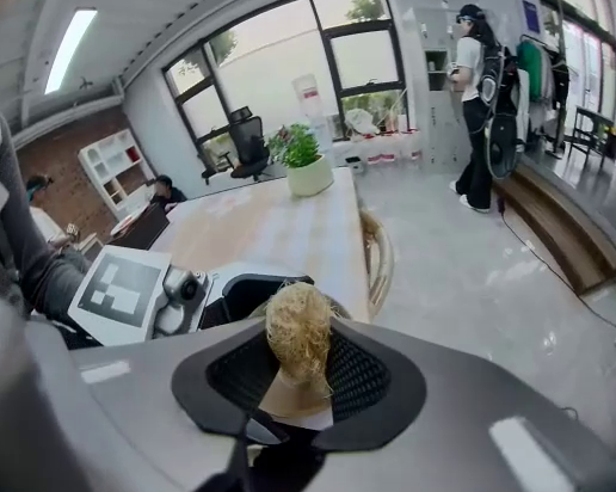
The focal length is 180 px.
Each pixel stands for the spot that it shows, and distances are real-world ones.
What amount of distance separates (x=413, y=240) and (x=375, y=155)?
1369mm

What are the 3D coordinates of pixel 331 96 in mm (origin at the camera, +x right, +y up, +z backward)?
(325, 1992, -1935)

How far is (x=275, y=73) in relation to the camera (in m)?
1.790

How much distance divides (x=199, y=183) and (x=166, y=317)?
342.6 cm

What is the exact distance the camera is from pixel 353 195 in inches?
15.90

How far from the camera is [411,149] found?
182.1 centimetres

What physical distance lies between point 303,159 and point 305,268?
0.888 ft

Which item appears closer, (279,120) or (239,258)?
(239,258)

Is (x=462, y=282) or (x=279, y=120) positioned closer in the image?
(x=462, y=282)

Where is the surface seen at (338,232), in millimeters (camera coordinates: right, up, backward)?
(56, 25, -325)

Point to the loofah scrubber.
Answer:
(299, 334)

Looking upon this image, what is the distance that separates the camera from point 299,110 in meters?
2.112

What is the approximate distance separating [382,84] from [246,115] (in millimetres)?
1872

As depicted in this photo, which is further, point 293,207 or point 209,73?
point 209,73

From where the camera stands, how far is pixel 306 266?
0.284 m

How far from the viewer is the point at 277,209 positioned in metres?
0.444

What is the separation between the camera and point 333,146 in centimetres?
216.7

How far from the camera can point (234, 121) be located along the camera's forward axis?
81.39 inches
